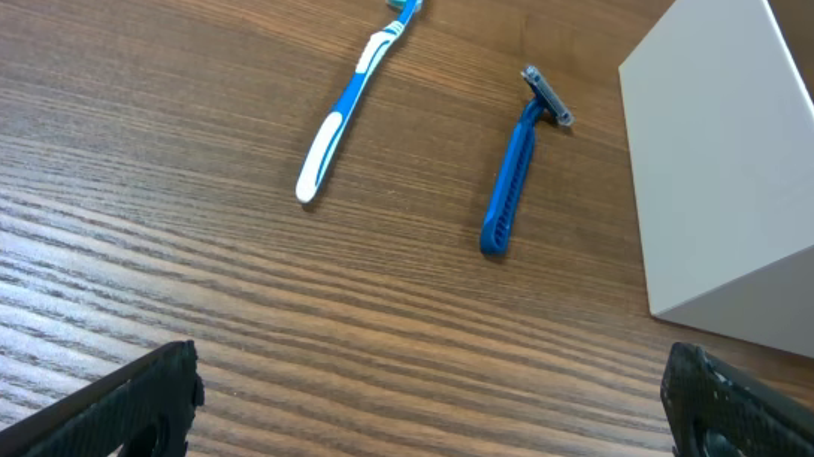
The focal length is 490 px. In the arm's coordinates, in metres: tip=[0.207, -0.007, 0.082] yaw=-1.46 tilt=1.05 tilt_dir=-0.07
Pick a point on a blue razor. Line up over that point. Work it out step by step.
Blue razor: at (501, 214)
Spot straight below the gripper: (348, 427)
Offset right in the image ~ 0.062 m
Offset up in the image ~ 0.094 m
Image right, in the arm's axes = (cos(yaw), sin(yaw)) = (cos(-1.46), sin(-1.46)) = (0.111, -0.994)
Image up, in the arm's axes = (-sin(yaw), cos(yaw)) = (0.994, 0.111)
Move = offset right * image right + offset up * image up = 0.062 * (0.111, -0.994) + 0.094 * (0.994, 0.111) = (0.100, -0.051) m
Target = tip + move = (0.207, -0.007) + (0.100, -0.051) = (0.307, -0.058) m
Length of the move = sqrt(0.100**2 + (-0.051)**2) = 0.112 m
Lined up to begin with (within 0.02 m)? 0.112 >= 0.02, so no
